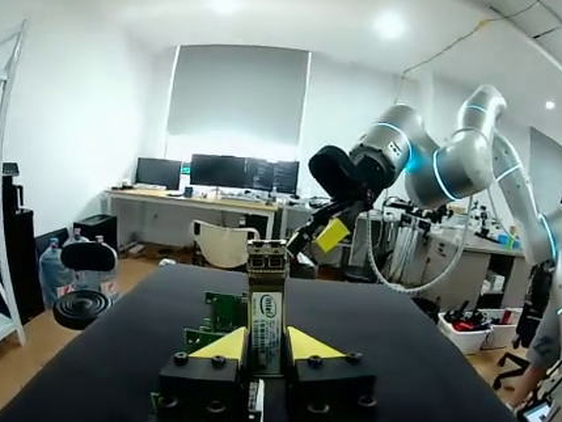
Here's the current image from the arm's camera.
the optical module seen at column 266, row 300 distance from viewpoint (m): 0.11
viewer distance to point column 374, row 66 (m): 2.93
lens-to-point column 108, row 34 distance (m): 1.93
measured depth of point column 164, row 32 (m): 2.45
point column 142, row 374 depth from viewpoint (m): 0.29
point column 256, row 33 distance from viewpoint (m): 2.58
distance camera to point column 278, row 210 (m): 2.62
